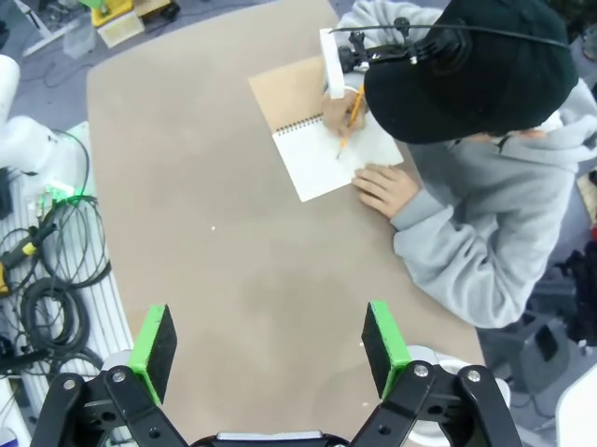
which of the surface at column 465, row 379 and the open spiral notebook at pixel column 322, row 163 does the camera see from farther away the open spiral notebook at pixel column 322, row 163
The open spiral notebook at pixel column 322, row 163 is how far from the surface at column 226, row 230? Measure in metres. 0.208 metres
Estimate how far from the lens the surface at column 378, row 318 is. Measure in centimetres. 12.3 centimetres
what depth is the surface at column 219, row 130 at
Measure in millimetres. 610 millimetres
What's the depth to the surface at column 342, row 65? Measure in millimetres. 315 millimetres
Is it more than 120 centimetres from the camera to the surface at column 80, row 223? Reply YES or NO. NO
